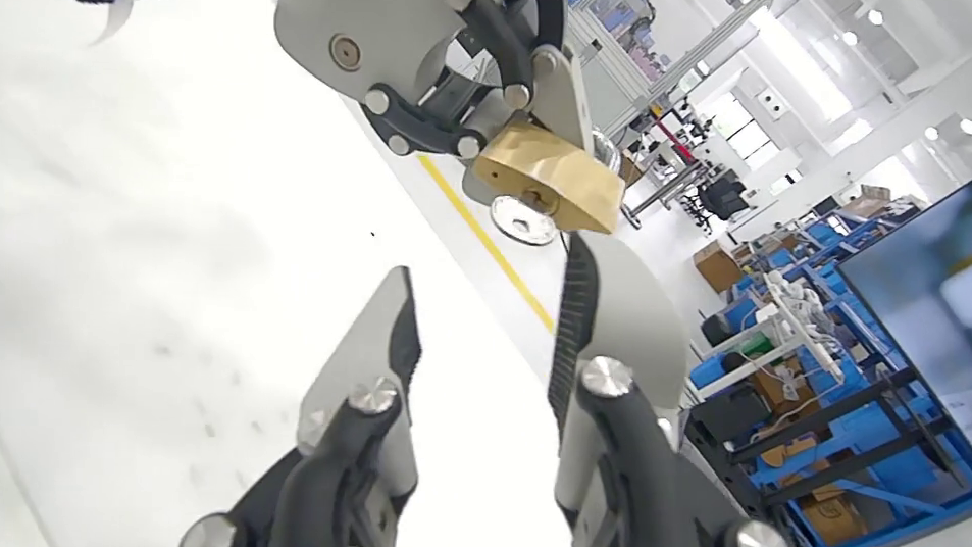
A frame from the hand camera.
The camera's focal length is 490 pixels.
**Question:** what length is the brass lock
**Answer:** 47 mm.

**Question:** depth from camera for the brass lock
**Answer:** 152 mm.

